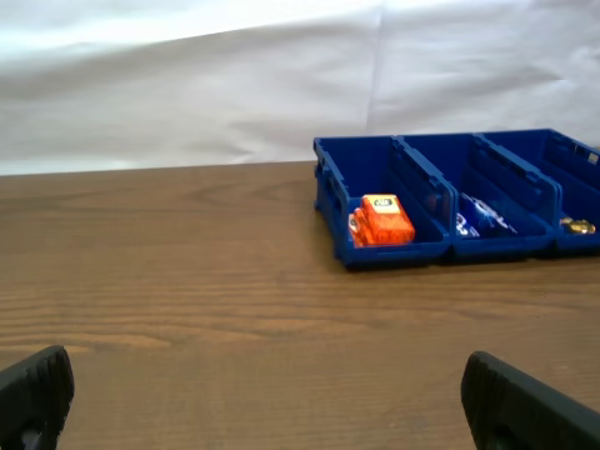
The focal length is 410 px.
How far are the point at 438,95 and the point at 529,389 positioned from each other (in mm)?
581

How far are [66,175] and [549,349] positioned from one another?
23.42 inches

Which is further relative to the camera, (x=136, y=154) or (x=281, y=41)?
(x=136, y=154)

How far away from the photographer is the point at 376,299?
1.204 ft

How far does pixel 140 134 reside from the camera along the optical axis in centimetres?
54.8

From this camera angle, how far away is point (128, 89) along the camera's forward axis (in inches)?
20.29

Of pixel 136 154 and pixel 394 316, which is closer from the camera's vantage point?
pixel 394 316

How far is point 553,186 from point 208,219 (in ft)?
1.135

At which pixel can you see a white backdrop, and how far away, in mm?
[118,75], 505 mm

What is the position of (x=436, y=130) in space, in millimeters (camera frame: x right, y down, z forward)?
(201, -140, 624)

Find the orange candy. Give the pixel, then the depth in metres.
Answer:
(385, 219), 0.396 metres

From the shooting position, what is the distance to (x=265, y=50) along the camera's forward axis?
1.713ft

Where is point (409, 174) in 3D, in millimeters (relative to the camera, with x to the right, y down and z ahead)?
(114, -53, 440)

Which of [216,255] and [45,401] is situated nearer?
[45,401]

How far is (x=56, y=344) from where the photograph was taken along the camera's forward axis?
0.301m

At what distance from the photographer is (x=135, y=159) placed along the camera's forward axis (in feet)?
1.855

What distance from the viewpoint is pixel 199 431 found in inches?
9.88

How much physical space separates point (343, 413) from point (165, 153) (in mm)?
437

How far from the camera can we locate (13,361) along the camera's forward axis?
0.283 m

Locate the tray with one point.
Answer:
[455, 185]
